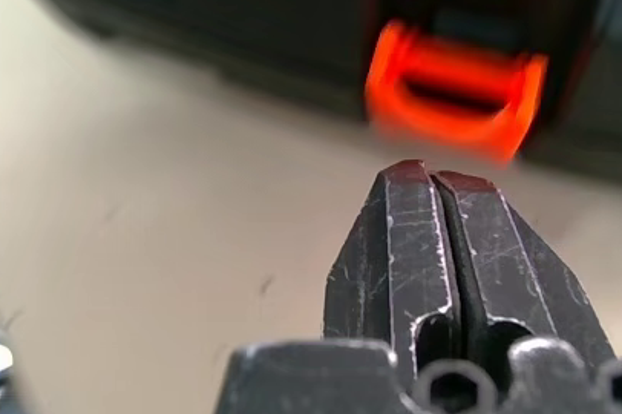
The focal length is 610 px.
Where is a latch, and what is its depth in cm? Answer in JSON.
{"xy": [457, 94], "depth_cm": 10.9}
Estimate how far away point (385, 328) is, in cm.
6.1
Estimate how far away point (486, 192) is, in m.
0.086
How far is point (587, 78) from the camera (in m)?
0.101
